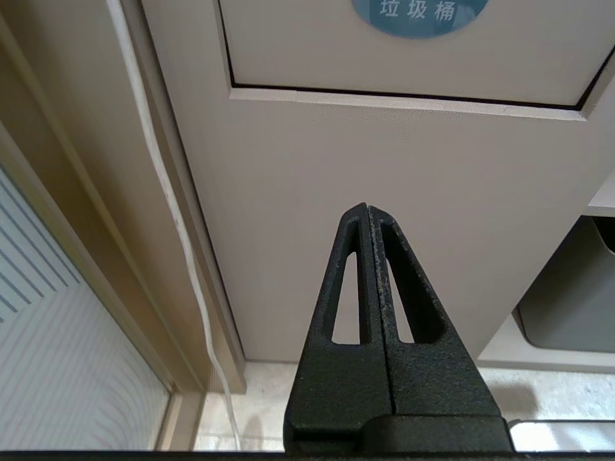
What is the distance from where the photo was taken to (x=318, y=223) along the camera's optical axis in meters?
0.483

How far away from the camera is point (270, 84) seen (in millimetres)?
367

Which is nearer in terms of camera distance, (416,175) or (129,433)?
(416,175)

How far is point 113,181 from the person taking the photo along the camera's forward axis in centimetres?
38.9

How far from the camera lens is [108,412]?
1.528 ft

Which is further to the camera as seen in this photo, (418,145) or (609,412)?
(609,412)

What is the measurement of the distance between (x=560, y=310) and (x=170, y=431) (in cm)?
63.7

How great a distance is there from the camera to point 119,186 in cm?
39.5

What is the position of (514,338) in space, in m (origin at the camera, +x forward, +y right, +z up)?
(0.752, 0.386, -0.202)

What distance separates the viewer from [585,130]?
347mm

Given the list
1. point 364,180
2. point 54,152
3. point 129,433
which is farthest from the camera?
point 129,433

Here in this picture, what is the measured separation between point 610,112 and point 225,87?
323 mm

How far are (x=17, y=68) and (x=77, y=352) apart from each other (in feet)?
0.831

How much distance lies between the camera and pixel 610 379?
0.740 m

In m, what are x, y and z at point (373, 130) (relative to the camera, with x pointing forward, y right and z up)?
(0.375, 0.060, 0.090)

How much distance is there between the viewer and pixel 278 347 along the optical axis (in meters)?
0.739

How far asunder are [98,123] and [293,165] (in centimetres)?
17.2

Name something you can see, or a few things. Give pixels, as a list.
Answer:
- white cord (164,183)
- blue oval sticker (420,13)
